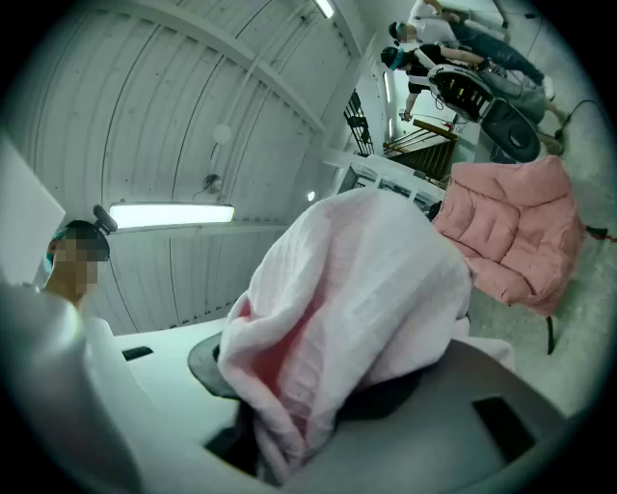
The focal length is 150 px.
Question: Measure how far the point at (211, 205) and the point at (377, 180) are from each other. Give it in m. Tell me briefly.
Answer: Best guess: 1.77 metres.

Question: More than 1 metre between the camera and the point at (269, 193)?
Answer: yes

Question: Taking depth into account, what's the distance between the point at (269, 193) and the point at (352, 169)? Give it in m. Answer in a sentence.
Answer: I'd say 1.31 metres.

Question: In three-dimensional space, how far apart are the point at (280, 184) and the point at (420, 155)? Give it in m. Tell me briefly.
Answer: approx 4.54 metres

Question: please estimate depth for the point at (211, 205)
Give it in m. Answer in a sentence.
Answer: I'd estimate 1.23 metres.

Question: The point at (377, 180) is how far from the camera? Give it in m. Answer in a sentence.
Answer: It's roughly 1.48 metres from the lens.

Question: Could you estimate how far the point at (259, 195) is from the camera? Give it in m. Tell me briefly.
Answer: 2.10 metres.

